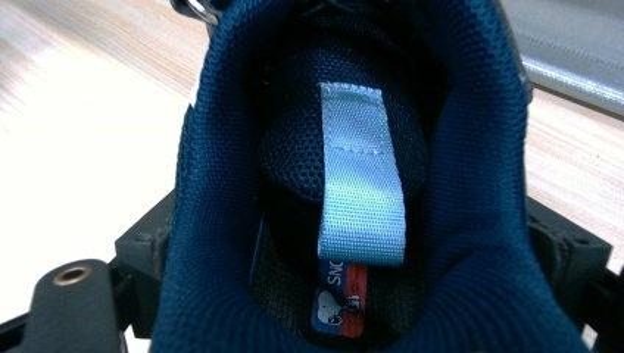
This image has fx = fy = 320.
Okay, how far behind the surface at (284,158) does the surface at (599,208) sit?
about 6.4 centimetres
Give me the depth of the surface at (47,281).
about 6.4 centimetres
Can you measure the surface at (590,199) to the surface at (599,208)?
about 0.5 centimetres
